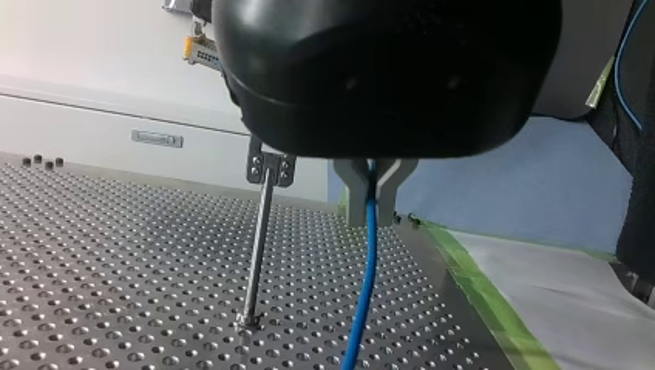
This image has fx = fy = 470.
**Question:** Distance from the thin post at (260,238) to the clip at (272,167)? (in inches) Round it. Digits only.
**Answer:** 2

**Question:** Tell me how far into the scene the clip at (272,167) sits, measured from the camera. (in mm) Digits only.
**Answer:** 313

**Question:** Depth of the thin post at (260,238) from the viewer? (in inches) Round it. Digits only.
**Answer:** 13

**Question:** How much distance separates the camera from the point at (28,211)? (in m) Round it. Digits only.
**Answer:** 0.47

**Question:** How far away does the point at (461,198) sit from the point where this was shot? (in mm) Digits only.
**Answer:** 967

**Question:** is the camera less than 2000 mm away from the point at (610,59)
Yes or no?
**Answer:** Yes.

